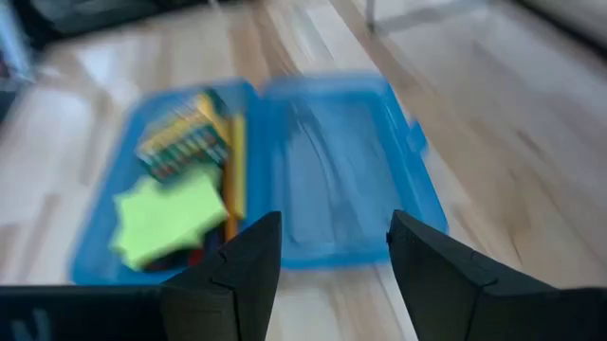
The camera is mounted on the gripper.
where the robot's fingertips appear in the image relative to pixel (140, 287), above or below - above
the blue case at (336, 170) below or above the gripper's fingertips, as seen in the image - above
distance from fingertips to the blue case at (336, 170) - 18.9 cm
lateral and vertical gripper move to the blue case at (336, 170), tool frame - right: 1.7 cm, down: 4.6 cm
